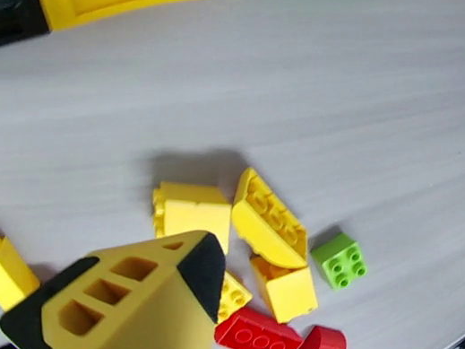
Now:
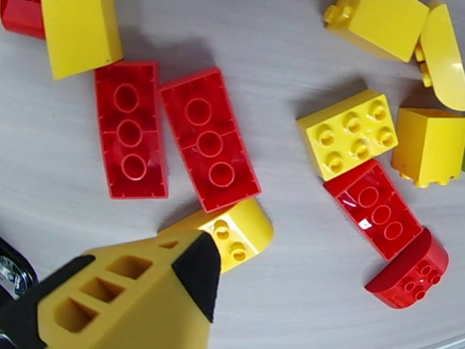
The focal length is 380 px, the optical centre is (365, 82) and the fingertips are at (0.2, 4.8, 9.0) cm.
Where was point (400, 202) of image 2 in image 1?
[271, 332]
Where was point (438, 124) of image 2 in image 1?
[275, 283]
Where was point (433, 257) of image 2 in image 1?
[328, 346]
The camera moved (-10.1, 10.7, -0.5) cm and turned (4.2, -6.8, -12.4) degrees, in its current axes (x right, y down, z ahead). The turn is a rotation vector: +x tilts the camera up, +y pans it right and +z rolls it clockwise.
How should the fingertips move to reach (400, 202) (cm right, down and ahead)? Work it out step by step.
Same point in image 1: (271, 332)
Lens distortion: too large to triangulate
Depth ≈ 21.8 cm
Right of the camera ≈ 2.0 cm
Down from the camera ≈ 7.2 cm
From the fingertips = (right, down, depth) - fingertips = (2.0, 7.2, 21.8) - (0.2, 4.8, 9.0) = (1.8, 2.4, 12.8) cm
Between the fingers? no
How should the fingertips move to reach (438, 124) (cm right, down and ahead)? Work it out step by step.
Same point in image 1: (275, 283)
Lens distortion: too large to triangulate
Depth ≈ 21.2 cm
Right of the camera = (x - centre x) · depth / focal length = (438 - 365) · 21.2 / 380 = 4.1 cm
Down from the camera = (y - centre y) · depth / focal length = (124 - 82) · 21.2 / 380 = 2.3 cm
From the fingertips = (right, down, depth) - fingertips = (4.1, 2.3, 21.2) - (0.2, 4.8, 9.0) = (3.9, -2.5, 12.2) cm
Between the fingers? no
